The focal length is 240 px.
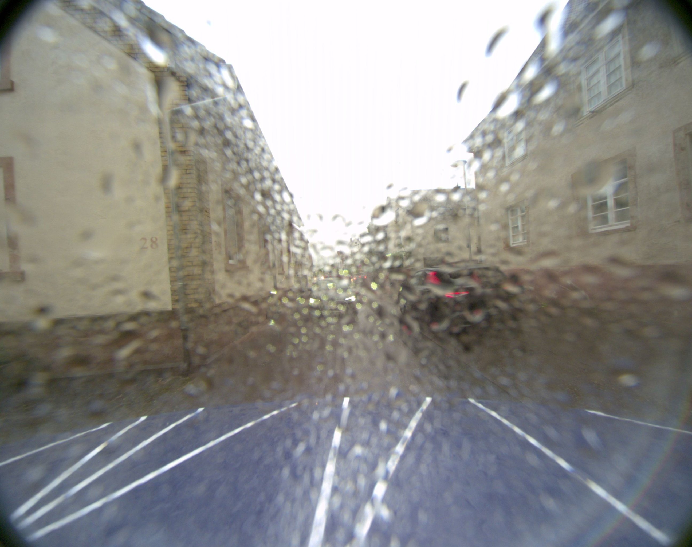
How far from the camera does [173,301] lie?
13.6 ft

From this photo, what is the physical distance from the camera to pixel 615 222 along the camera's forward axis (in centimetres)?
565

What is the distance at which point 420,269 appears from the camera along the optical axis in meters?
21.4

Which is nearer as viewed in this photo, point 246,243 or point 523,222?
point 246,243

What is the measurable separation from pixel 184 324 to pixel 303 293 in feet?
62.1

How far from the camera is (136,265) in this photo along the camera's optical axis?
4.13 meters

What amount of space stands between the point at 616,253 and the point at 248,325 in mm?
9037

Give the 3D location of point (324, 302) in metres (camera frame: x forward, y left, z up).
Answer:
(8.21, 0.77, -0.88)

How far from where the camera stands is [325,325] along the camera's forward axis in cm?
821

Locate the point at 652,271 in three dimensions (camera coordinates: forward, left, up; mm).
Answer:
(4924, -6182, 103)

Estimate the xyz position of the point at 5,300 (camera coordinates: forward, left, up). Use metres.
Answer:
(3.97, 5.58, -0.39)

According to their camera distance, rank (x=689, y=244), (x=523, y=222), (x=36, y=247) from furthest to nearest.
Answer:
(x=523, y=222) > (x=689, y=244) > (x=36, y=247)

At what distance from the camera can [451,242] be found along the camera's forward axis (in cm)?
2165

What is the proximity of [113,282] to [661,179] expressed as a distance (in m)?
10.2

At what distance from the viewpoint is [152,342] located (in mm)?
4084

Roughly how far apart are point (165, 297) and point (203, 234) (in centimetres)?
127

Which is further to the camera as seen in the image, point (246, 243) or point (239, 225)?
point (246, 243)

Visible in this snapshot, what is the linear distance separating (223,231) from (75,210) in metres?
2.23

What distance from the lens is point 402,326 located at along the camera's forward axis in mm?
7437

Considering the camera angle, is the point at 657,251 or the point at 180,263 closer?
the point at 180,263

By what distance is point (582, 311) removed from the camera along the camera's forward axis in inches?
250

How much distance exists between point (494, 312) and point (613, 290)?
3.70m

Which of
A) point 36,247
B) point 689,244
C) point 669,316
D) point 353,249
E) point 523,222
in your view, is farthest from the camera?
point 353,249
